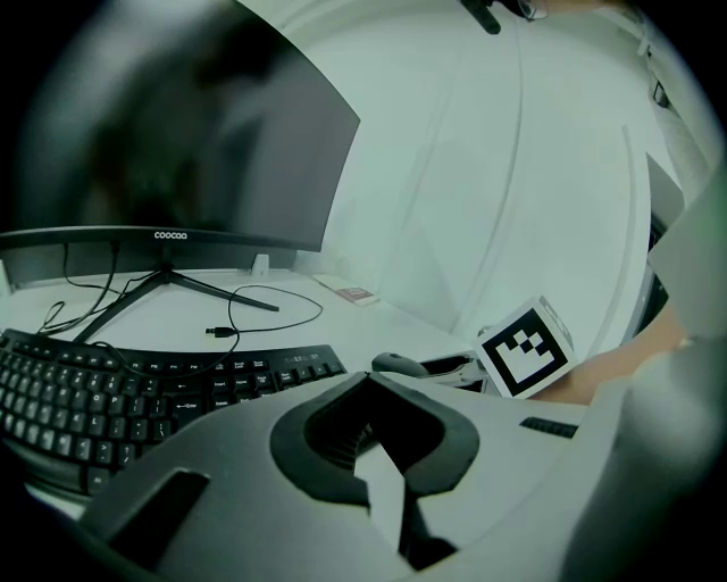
Please identify which of the spot at (249, 222) and the spot at (483, 316) is nearest the camera.
The spot at (249, 222).
Now determine: the spot at (294, 164) or the spot at (391, 152), which is farther from the camera?
The spot at (391, 152).
Between the spot at (332, 193) and the spot at (424, 294), which is at greater depth?
The spot at (424, 294).
